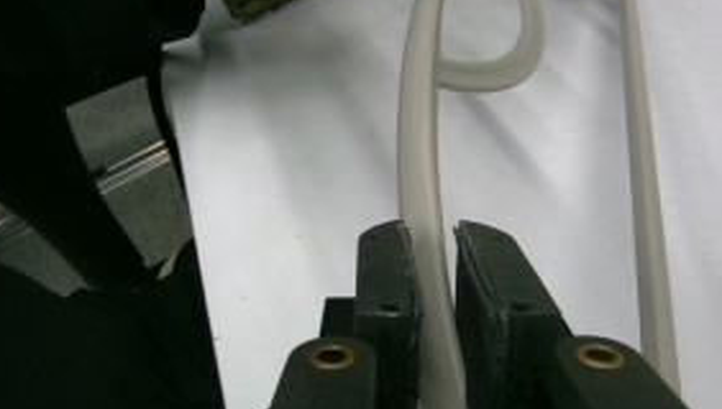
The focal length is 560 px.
- In terms of distance to the camera, which is greater: pixel (x=695, y=159) or pixel (x=47, y=354)?
= pixel (x=47, y=354)
- camera to pixel (x=490, y=333) distance pls
In mm, please.
= 77
- how far is it pixel (x=6, y=251) to pixel (x=695, y=159)
In mm, please.
= 1621
- How much further from the camera does pixel (x=6, y=251) appear to be than pixel (x=385, y=88) in mm?
= 1136
- From the camera's viewpoint, is pixel (x=638, y=394) closer in than pixel (x=165, y=175)? (yes/no)
= Yes
